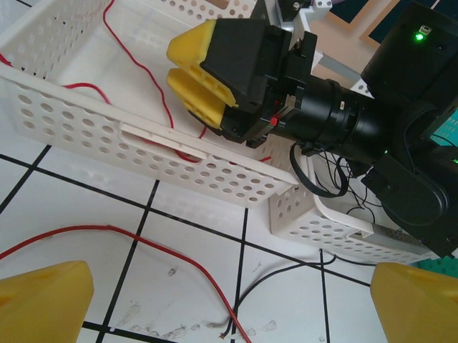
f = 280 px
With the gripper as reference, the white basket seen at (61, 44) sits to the left.
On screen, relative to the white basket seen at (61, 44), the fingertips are lower.
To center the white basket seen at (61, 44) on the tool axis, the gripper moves 16.5 cm left and 6.3 cm up.
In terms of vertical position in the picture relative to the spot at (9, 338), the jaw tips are further up.
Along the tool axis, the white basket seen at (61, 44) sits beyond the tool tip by 23.1 cm.
